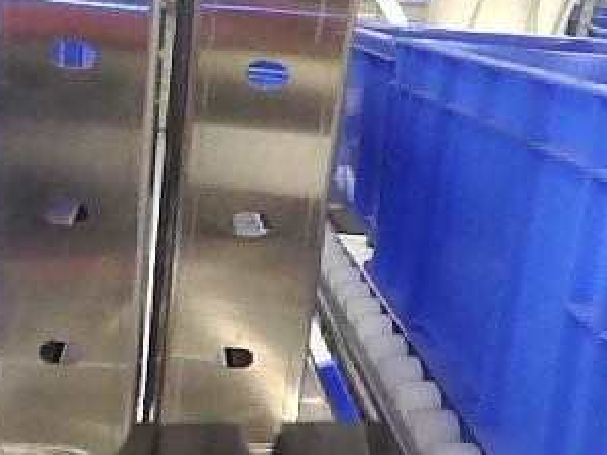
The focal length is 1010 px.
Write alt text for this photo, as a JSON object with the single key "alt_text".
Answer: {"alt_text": "Two shiny metal pieces with rounded holes stand beside blue plastic bins and a row of white rollers."}
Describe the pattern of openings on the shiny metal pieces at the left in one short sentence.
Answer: Each metal piece has a vertical row of three rounded holes.
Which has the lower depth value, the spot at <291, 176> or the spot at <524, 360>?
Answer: spot at <291, 176>
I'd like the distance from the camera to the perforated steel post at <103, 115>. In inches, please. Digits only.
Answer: 11.4
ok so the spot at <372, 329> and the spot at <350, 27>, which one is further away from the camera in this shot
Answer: spot at <372, 329>
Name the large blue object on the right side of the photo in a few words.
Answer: A blue plastic bin
